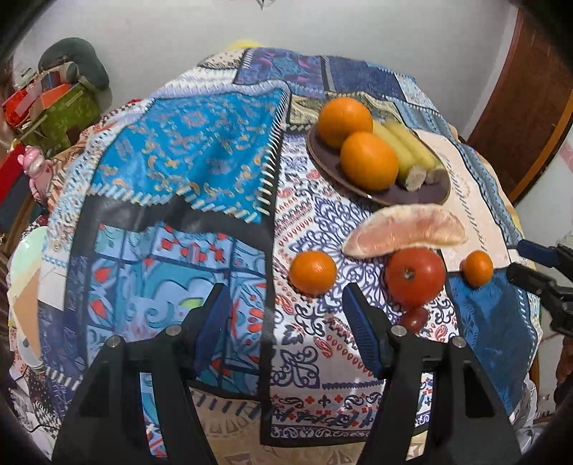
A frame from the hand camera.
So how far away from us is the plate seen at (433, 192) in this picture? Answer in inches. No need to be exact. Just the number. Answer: 9
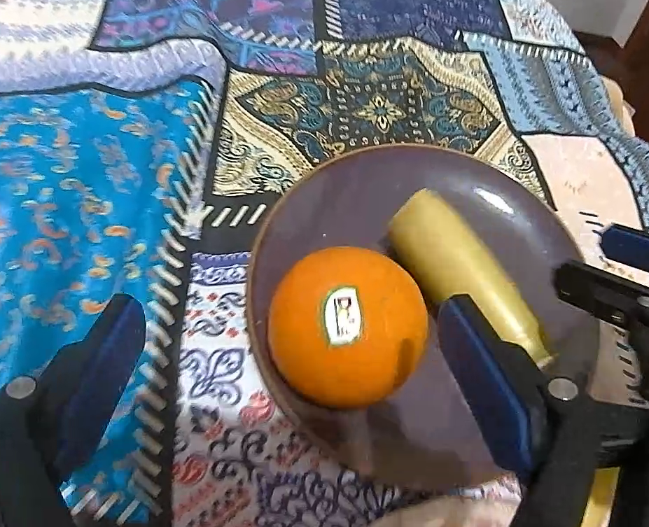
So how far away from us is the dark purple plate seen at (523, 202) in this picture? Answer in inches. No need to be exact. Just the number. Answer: 10
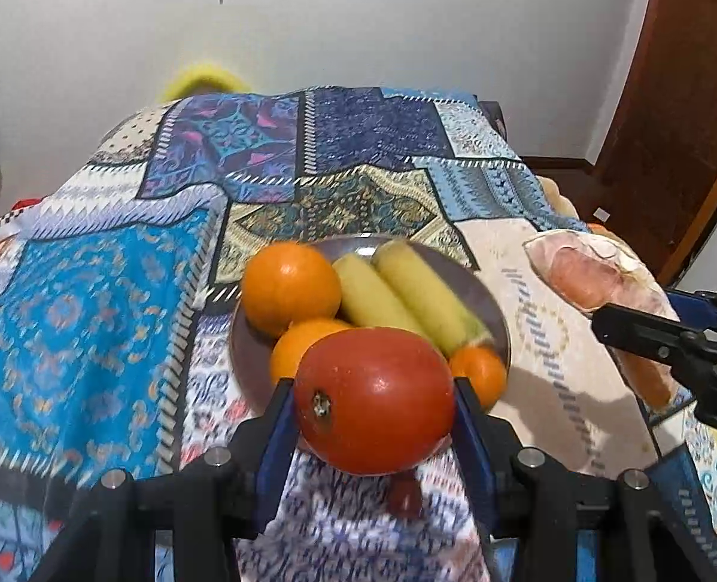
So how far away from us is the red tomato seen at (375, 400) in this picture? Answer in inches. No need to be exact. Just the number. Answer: 4
